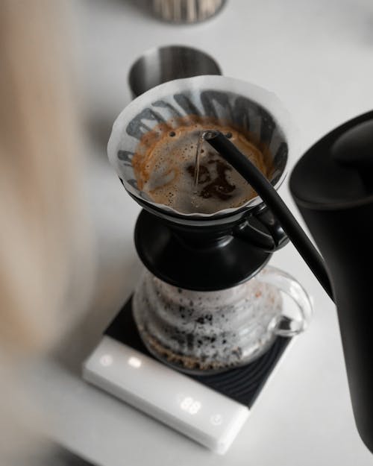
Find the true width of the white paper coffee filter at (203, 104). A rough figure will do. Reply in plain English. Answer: Width-wise, the white paper coffee filter at (203, 104) comes in at 12 cm.
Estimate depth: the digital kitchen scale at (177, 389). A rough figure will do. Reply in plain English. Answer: The digital kitchen scale at (177, 389) lies at roughly 86 cm from the camera.
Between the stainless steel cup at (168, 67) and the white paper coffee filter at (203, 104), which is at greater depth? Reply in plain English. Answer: Of the stainless steel cup at (168, 67) and the white paper coffee filter at (203, 104), the more remote from the camera is the stainless steel cup.
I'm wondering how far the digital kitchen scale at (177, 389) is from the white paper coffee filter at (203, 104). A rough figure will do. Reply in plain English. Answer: The 3D distance between the white paper coffee filter at (203, 104) and the digital kitchen scale at (177, 389) comes to 22 cm.
